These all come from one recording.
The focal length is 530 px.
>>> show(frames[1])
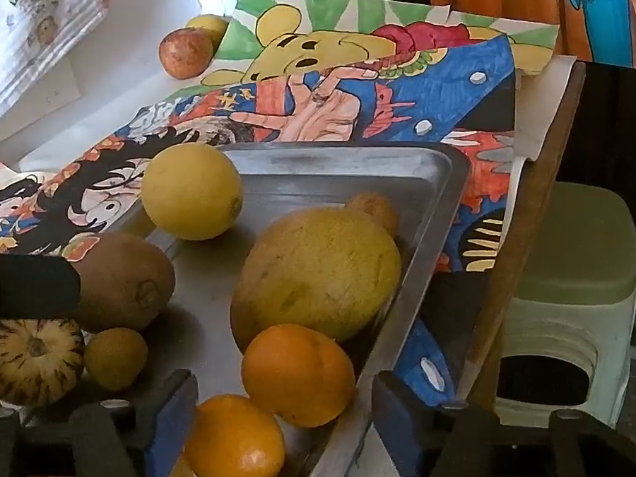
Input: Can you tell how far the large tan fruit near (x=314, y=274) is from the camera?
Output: 18.4 centimeters
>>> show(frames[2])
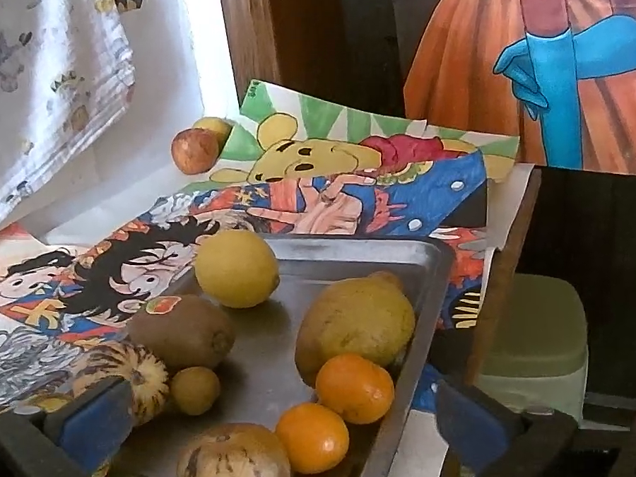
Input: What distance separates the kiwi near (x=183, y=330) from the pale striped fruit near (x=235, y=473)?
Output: 11.6 centimeters
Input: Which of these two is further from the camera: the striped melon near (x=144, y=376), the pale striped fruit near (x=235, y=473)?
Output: The striped melon
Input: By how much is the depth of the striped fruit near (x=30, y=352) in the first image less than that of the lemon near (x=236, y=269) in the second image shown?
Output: 16.0 centimeters
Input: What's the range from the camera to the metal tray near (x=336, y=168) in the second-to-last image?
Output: 32.6 centimeters
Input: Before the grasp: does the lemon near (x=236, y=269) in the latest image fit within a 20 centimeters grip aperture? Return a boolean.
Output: True
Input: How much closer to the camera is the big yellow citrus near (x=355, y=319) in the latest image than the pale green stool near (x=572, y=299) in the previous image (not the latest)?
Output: 29.6 centimeters
